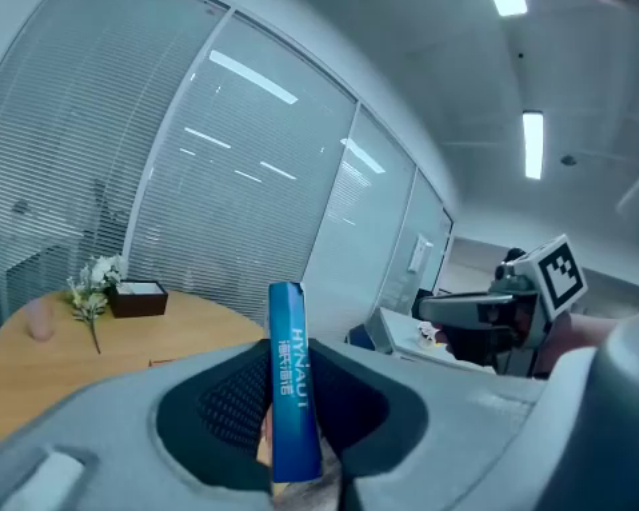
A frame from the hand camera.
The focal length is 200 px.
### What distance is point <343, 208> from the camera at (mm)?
1571 millimetres

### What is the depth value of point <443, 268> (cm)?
382.9 centimetres

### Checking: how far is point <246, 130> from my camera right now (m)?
0.954 metres

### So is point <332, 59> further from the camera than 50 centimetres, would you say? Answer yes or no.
yes

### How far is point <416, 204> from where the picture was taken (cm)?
241.5 centimetres

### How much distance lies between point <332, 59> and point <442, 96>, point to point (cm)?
202.0 centimetres

